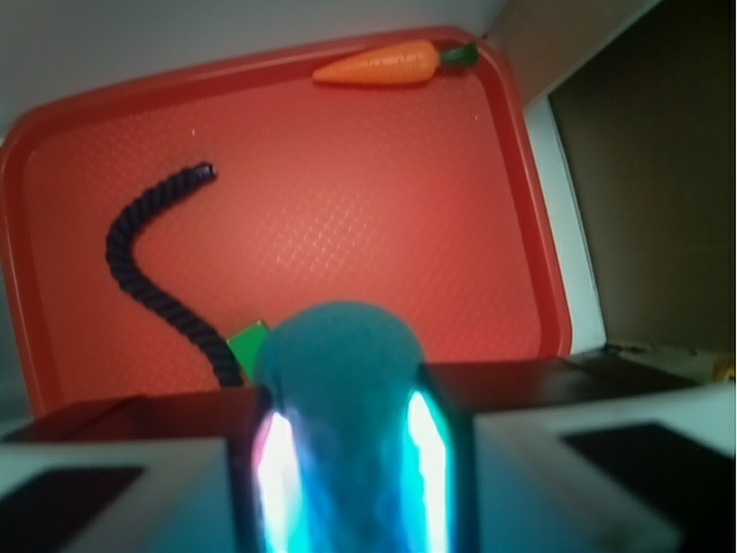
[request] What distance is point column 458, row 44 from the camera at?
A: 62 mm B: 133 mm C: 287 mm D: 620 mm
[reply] C
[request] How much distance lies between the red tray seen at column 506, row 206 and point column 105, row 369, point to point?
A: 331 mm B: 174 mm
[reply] A
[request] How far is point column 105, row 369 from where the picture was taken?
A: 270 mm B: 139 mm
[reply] A
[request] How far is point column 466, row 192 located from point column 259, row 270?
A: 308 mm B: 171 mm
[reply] B
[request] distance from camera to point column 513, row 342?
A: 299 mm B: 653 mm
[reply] A
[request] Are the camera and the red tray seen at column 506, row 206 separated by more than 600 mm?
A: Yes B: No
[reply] B
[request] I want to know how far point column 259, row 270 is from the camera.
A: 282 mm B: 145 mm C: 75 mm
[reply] A
